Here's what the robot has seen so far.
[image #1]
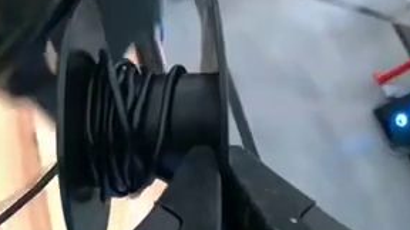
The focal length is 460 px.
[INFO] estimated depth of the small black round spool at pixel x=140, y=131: 0.1 metres
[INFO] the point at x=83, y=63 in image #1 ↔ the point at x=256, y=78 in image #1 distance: 2.1 metres
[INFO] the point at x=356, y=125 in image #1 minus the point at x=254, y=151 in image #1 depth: 0.7 metres
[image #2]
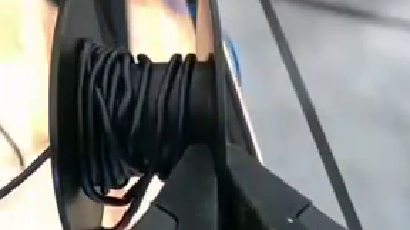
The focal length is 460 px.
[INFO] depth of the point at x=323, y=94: 2.1 metres
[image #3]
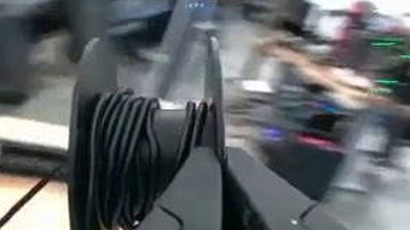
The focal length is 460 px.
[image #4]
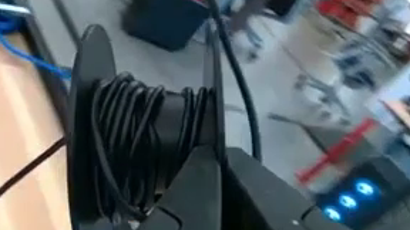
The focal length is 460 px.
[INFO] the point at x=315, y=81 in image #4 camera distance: 4.5 metres
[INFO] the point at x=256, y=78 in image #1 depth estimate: 2.2 metres
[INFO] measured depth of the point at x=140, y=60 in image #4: 2.7 metres
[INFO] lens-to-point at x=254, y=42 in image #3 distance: 3.9 metres
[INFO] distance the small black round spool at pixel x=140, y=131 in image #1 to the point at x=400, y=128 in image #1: 2.8 metres
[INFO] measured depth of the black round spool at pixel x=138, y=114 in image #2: 0.1 metres
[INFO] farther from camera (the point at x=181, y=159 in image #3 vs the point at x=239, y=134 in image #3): the point at x=239, y=134 in image #3
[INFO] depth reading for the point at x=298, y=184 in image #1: 2.0 metres
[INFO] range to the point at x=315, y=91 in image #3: 3.6 metres
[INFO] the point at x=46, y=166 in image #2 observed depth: 0.4 metres
